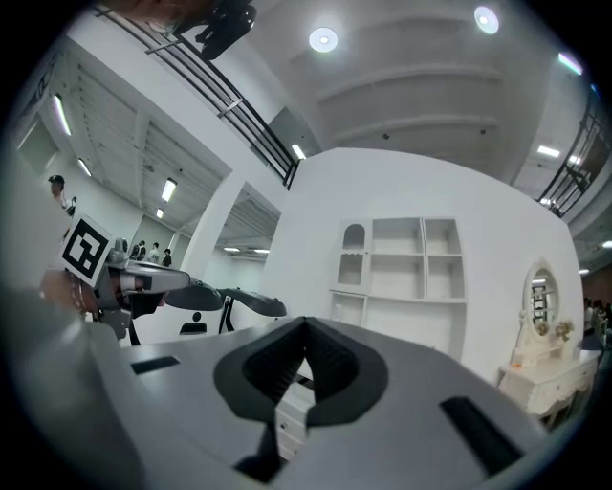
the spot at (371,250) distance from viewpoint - 1.06 m
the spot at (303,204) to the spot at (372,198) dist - 0.98 m
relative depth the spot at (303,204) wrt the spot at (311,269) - 0.52 m
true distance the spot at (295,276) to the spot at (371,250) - 0.91 m
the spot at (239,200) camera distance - 2.23 m
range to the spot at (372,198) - 1.53 m
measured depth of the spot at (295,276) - 1.63 m
